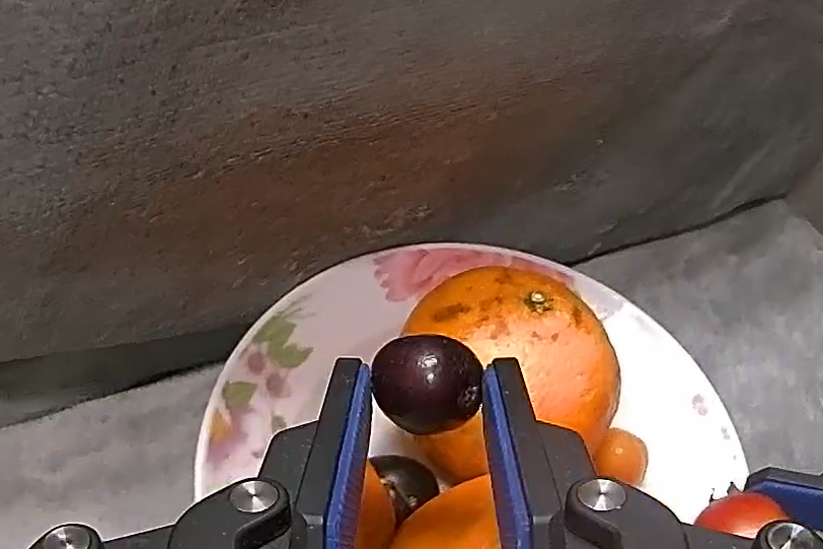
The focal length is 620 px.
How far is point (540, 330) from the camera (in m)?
0.172
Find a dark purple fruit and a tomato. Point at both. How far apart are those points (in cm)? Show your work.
Dark purple fruit: pixel (425, 378), depth ≈ 11.4 cm
Tomato: pixel (745, 510), depth ≈ 12.8 cm
Gap in the image plane ≈ 9.0 cm
Depth gap = 12.8 − 11.4 = 1.4 cm
Straight-line distance = √(gap in the image plane² + depth gap²) = √(9.0² + 1.4²) = 9.1 cm
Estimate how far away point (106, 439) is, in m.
0.175
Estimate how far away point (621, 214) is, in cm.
27.1
